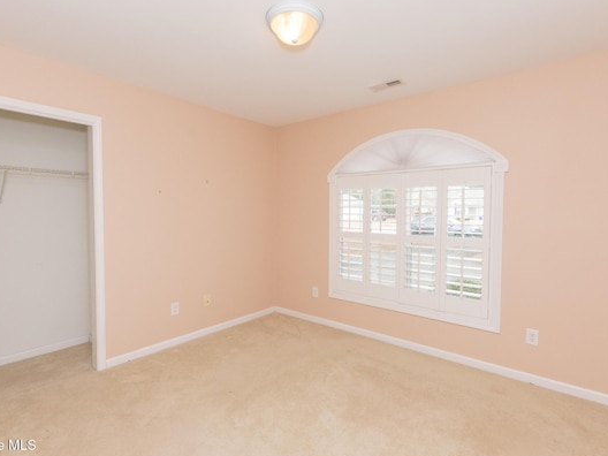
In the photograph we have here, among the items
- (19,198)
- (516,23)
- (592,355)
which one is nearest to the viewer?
(516,23)

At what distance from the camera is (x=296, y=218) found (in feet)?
14.1

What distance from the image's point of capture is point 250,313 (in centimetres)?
424

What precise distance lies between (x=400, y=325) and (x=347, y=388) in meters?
1.07

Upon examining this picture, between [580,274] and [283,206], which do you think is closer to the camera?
[580,274]

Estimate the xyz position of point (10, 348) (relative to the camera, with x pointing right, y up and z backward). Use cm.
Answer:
(-264, -108, -303)

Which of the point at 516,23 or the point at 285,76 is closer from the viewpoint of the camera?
the point at 516,23

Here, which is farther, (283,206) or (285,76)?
(283,206)

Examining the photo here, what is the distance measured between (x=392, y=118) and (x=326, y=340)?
2390 millimetres

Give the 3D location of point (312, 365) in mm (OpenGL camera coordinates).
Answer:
(75, -1212, -3011)

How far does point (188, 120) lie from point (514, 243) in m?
3.23

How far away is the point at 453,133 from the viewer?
304 cm

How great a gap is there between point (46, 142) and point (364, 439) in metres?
3.69

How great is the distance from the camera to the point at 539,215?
8.74 feet

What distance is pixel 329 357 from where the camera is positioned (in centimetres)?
318

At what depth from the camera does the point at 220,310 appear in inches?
153

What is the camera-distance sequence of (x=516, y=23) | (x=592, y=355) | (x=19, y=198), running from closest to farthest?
1. (x=516, y=23)
2. (x=592, y=355)
3. (x=19, y=198)

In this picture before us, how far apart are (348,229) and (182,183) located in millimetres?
1840

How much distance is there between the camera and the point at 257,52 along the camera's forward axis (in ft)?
7.83

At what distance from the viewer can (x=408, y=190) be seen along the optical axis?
10.9ft

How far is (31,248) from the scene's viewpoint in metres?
3.13

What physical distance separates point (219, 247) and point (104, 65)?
2.04 m

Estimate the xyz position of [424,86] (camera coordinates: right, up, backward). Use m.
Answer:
(1.08, 1.27, -3.04)
